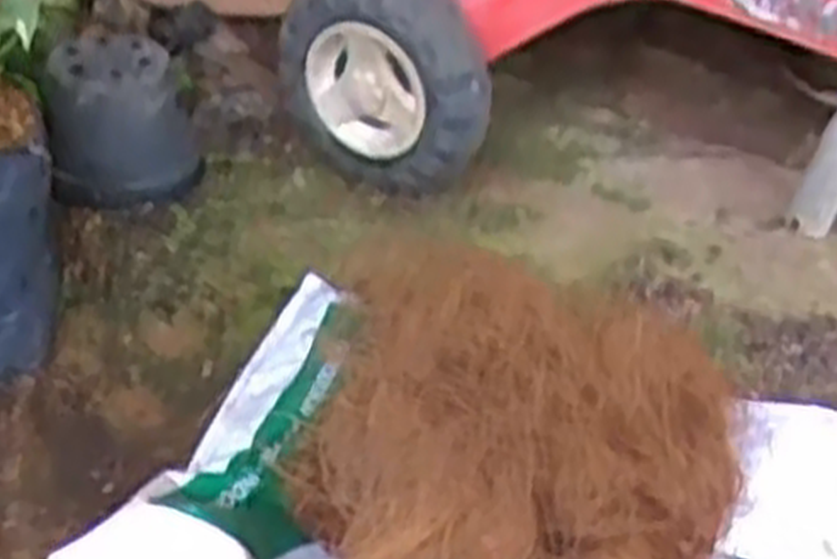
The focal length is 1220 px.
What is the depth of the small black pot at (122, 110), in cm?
99.8
